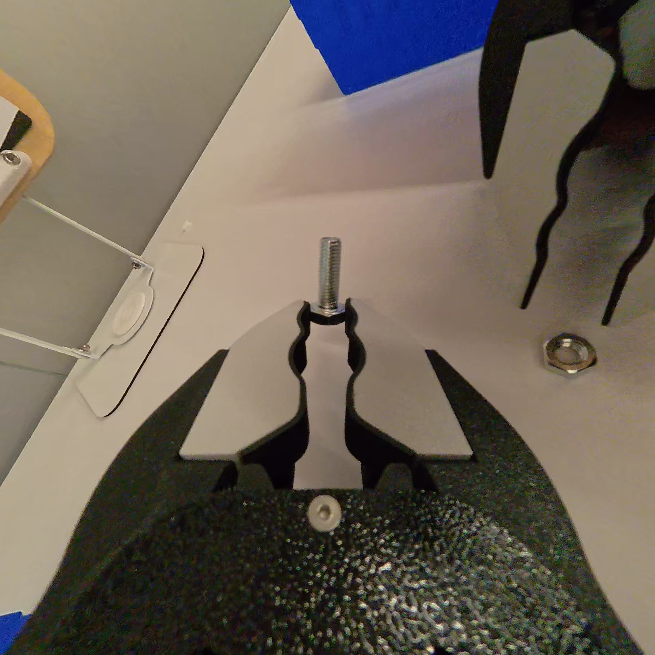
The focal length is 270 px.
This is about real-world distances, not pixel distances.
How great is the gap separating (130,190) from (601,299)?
56.1cm

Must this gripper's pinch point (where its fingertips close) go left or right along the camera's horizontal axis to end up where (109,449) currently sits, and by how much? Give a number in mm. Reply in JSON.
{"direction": "left", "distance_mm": 212}

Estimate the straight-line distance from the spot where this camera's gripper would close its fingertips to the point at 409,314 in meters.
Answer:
0.06

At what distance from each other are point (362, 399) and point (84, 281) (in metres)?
0.49

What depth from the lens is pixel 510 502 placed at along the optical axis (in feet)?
0.18

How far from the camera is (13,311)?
1.154 ft

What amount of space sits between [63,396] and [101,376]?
3.84 inches

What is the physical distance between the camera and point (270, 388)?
0.08 m

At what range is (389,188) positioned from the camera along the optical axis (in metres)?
0.22

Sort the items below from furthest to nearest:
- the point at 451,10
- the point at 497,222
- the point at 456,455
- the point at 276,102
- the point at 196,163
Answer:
the point at 196,163, the point at 276,102, the point at 451,10, the point at 497,222, the point at 456,455

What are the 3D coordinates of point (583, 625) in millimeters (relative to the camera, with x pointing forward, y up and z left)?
(41, -45, -38)

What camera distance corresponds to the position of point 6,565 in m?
0.28

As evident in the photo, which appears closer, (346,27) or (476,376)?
(476,376)

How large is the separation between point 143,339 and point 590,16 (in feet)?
1.28

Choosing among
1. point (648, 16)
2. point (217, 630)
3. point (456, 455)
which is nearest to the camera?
point (217, 630)

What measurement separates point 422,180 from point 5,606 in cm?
51.3

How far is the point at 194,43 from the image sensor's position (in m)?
0.46

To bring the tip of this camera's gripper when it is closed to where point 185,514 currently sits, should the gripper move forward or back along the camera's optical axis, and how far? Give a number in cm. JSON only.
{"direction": "back", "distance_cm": 9.4}

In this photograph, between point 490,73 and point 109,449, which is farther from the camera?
point 109,449

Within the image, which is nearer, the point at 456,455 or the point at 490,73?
the point at 456,455

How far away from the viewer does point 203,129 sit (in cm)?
49.6

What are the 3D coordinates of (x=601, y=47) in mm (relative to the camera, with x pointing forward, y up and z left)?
(82, 83, -81)

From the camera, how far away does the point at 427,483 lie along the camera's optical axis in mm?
60

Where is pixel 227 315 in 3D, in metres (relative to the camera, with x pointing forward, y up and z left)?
(0.259, 0.012, 0.095)

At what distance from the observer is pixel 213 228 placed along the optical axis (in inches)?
13.80

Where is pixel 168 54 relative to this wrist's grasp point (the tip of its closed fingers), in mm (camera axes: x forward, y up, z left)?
(290, 421, 251)

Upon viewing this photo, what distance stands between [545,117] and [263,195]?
0.28m
